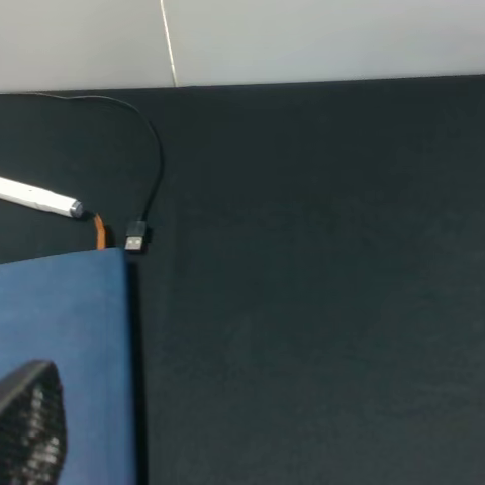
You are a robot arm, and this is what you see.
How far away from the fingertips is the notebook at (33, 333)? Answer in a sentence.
The Euclidean distance from the gripper fingertips to the notebook at (33, 333) is 31.4 cm.
